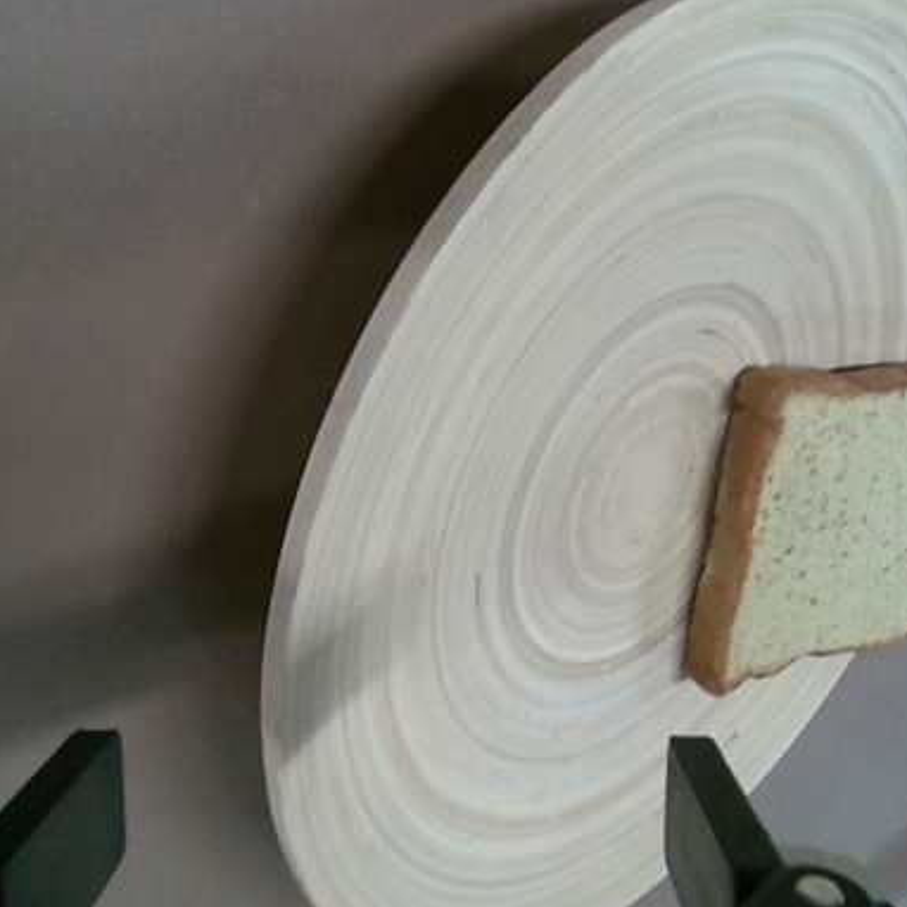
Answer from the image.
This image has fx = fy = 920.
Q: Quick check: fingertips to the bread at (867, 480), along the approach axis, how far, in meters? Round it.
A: ~0.15 m
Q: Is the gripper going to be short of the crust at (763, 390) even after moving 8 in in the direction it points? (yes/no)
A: no
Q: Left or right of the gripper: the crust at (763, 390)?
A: right
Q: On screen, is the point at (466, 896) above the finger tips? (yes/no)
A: no
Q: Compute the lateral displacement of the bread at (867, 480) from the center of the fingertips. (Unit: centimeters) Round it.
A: 15 cm right
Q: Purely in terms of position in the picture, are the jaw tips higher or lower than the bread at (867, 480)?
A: lower
